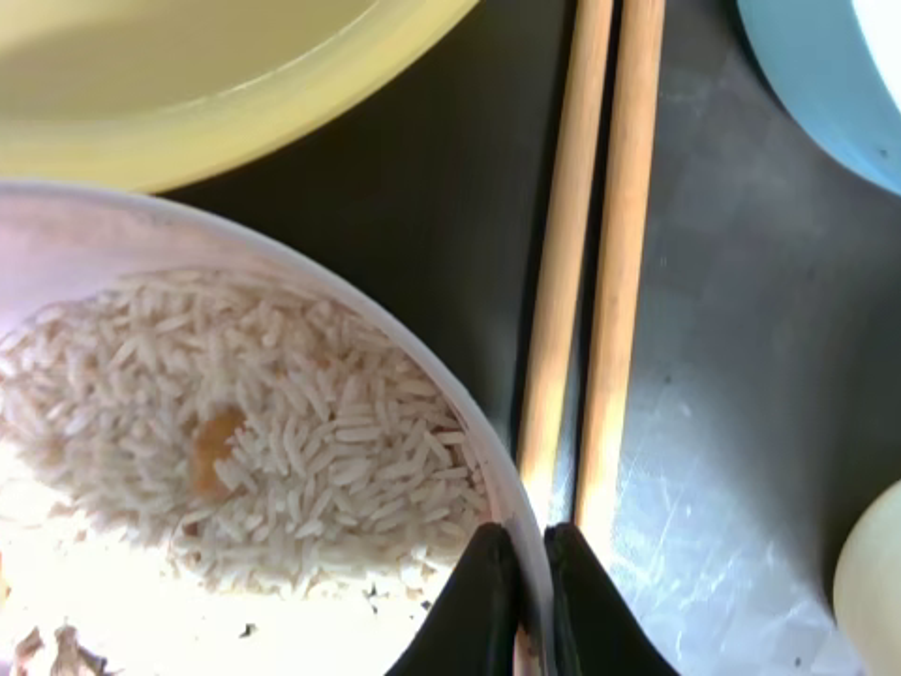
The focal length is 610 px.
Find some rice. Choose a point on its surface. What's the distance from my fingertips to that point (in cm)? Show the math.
Where the fingertips would meet: pixel (514, 555), depth ≈ 9.5 cm
Rice: pixel (96, 391), depth ≈ 9.9 cm
Forward = object depth − fingertip depth = 9.9 − 9.5 = 0.4 cm
Right of the fingertips ≈ -6.9 cm
Down from the fingertips ≈ -2.5 cm
Total distance = √(forward² + right² + down²) = √(0.4² + (-6.9)² + (-2.5)²) = 7.3 cm
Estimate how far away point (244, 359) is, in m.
0.100
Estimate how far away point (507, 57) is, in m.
0.101
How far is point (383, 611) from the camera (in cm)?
10.8
